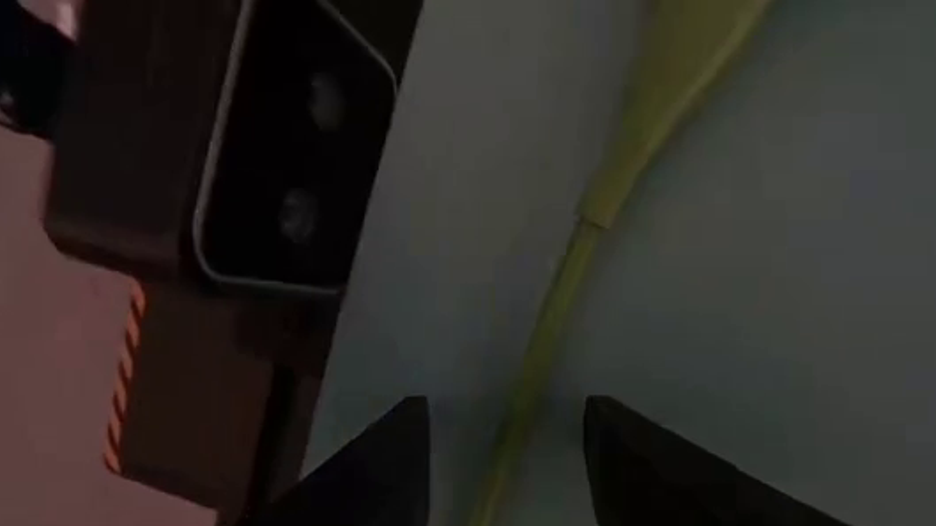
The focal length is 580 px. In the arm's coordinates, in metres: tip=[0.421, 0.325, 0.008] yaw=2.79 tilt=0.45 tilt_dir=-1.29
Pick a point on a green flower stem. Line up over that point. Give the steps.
Green flower stem: pixel (545, 337)
Spot straight below the gripper: (514, 418)
Gap right in the picture ≈ 0.006 m
Gap up in the picture ≈ 0.015 m
Picture right, in the arm's axes = (cos(yaw), sin(yaw)) = (cos(2.79), sin(2.79)) = (-0.939, 0.344)
Picture up, in the arm's axes = (-sin(yaw), cos(yaw)) = (-0.344, -0.939)
Move = gap right × picture right + gap up × picture up = 0.006 × (-0.939, 0.344) + 0.015 × (-0.344, -0.939) = (-0.011, -0.012) m
New position = tip + move = (0.421, 0.325) + (-0.011, -0.012) = (0.410, 0.313) m
Distance to move = √((-0.011)² + (-0.012)²) = 0.016 m
Lined up to begin with (within 0.02 m)? 0.016 < 0.02, so yes
